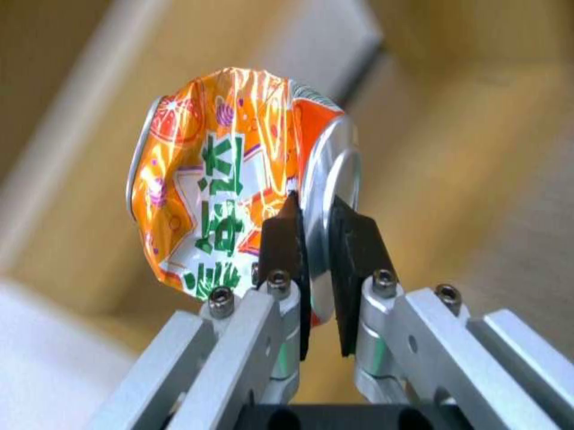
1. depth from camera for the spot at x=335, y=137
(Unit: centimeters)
14.2
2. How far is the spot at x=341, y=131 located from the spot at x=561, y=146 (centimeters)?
45.1
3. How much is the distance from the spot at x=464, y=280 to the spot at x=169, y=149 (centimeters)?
44.6
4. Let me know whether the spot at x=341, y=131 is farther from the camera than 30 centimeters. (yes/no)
no
